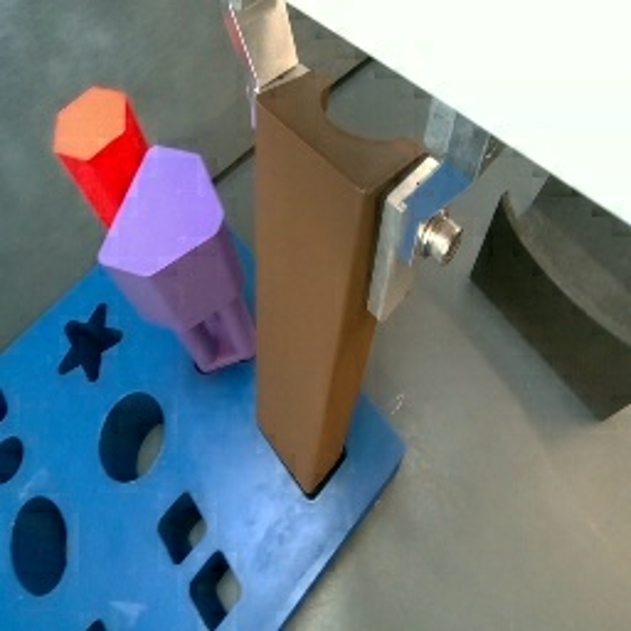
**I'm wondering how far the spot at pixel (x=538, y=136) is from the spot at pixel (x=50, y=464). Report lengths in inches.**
Around 11 in.

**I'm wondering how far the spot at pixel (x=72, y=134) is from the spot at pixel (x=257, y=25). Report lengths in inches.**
Around 5 in.

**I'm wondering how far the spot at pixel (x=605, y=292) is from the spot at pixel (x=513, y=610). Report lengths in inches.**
Around 8 in.

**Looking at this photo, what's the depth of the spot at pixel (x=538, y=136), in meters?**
Around 0.07 m.

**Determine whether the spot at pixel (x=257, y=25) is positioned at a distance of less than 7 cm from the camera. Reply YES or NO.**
NO.

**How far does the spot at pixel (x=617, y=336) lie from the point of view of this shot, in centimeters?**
Around 23 cm.

